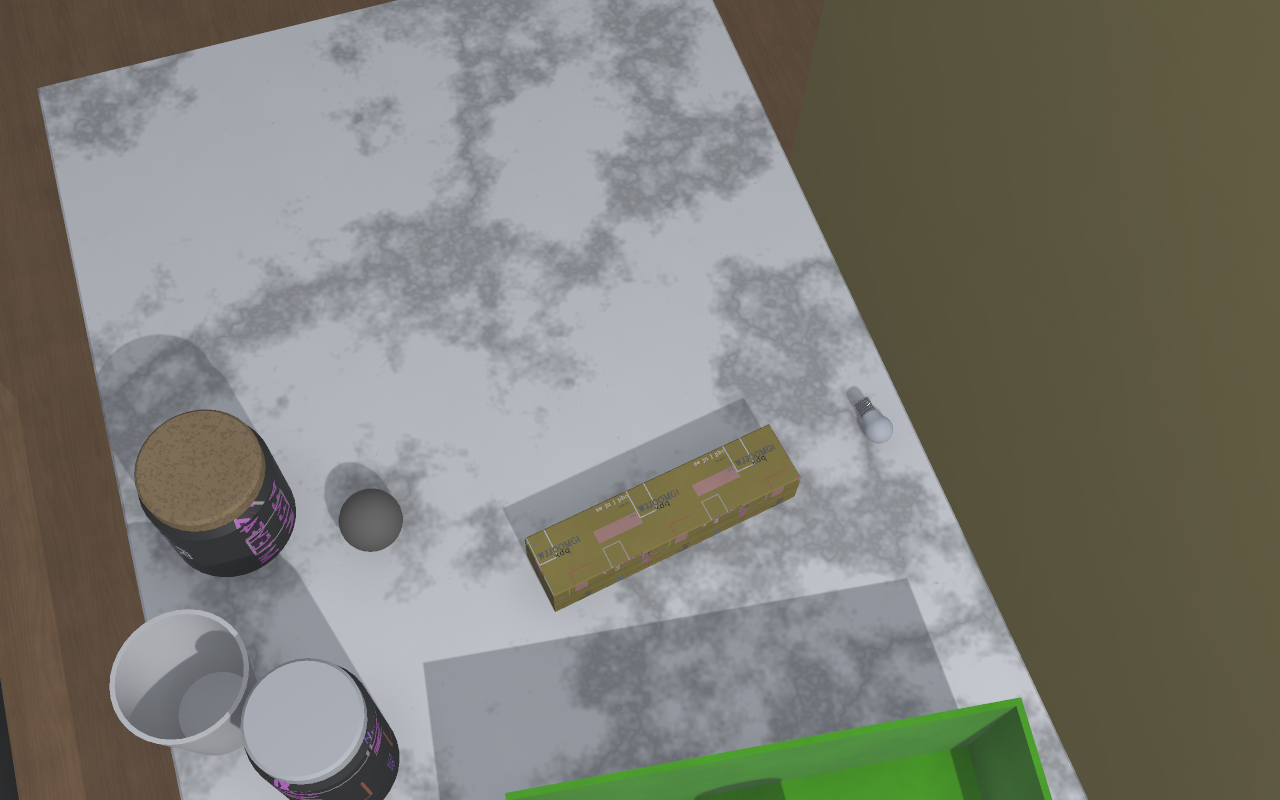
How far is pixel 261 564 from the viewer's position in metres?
0.929

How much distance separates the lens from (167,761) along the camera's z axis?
149.7 cm

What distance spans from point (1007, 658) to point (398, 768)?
0.409m

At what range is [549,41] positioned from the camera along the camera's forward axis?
1.139m

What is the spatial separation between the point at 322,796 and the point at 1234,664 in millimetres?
642

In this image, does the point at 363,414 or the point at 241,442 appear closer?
the point at 241,442

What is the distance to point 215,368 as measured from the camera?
3.288 feet

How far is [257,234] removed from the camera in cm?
105.2

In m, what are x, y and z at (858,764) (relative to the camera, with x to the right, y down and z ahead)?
(0.140, 0.233, 0.881)

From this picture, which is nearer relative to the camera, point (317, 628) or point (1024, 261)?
point (317, 628)

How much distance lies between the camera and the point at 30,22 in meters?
1.921

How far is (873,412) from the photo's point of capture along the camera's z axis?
98.3 cm

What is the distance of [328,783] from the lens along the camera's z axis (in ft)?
2.511

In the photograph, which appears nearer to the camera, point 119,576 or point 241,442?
point 241,442

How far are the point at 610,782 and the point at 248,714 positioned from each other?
0.204m

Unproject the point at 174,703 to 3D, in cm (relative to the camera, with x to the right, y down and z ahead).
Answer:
(-30.0, 19.5, 88.6)

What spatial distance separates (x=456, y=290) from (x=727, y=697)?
1.192 ft
